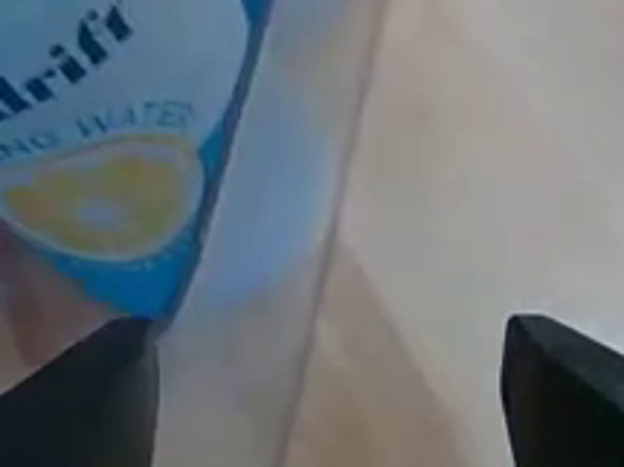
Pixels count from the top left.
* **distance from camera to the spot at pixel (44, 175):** 15 centimeters
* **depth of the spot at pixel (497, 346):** 21 centimeters
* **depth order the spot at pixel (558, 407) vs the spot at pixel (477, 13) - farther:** The spot at pixel (477, 13)
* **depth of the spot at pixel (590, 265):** 21 centimeters
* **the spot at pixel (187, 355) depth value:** 22 centimeters
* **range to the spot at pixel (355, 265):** 22 centimeters
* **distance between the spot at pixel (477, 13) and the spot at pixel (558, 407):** 17 centimeters
